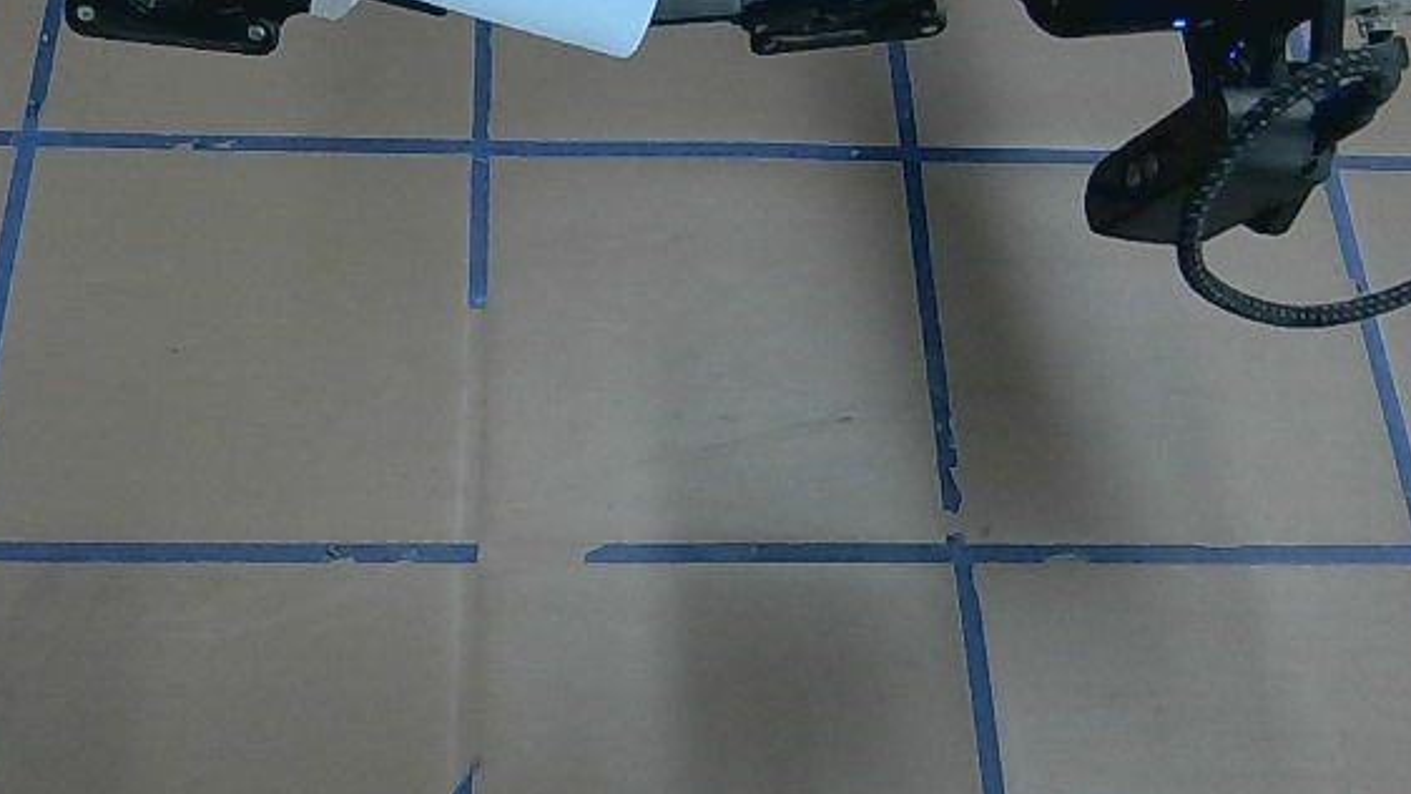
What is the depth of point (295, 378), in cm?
89.8
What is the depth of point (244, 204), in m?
0.94
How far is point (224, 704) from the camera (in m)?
0.81
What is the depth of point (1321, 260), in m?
0.96
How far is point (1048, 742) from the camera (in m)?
0.82
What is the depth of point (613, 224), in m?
0.95
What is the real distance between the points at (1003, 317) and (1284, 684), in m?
0.23
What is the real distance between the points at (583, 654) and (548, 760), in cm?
5.3
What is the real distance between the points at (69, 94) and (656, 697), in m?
0.47
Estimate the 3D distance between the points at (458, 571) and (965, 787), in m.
0.26
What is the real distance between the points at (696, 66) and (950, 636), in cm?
35.5
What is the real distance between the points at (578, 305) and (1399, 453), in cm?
43.0
